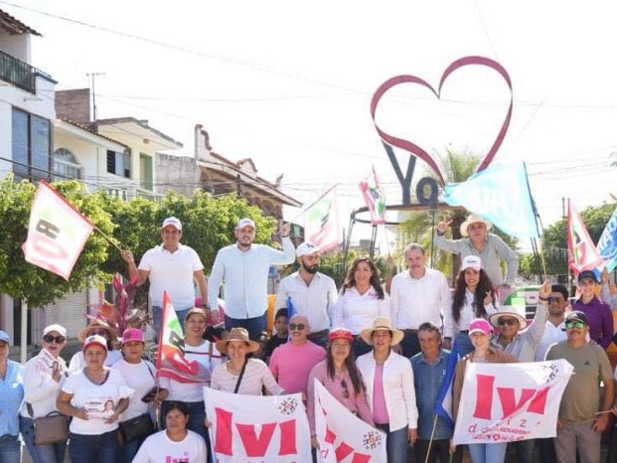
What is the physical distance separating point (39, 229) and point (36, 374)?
175 cm

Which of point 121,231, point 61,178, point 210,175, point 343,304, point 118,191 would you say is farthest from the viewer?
point 210,175

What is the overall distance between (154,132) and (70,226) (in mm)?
30301

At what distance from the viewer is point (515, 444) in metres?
6.26

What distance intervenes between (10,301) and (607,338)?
24070 mm

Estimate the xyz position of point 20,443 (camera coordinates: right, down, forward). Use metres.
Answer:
(-2.48, 1.84, 6.34)

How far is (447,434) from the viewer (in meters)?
6.02

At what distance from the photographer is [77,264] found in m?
14.6

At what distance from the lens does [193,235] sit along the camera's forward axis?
87.2 feet

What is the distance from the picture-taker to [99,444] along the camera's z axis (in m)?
6.14

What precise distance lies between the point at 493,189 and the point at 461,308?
6.85ft

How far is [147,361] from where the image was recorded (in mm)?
6597

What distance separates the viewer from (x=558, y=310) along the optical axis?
6.41 meters

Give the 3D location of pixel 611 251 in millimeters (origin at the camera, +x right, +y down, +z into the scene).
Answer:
(4029, 265, 8966)

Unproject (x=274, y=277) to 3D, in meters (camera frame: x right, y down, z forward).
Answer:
(-1.21, 1.72, 26.27)

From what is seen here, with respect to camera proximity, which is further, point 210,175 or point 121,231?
point 210,175

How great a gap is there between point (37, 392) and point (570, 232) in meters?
6.99

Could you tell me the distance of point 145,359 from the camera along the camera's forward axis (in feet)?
21.8

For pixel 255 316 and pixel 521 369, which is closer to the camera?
pixel 521 369

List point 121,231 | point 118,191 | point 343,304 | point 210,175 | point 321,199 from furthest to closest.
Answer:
1. point 210,175
2. point 118,191
3. point 121,231
4. point 321,199
5. point 343,304

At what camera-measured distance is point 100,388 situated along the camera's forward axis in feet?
19.9

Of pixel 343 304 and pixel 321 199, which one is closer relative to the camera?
pixel 343 304

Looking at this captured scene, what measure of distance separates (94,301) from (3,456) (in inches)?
1055
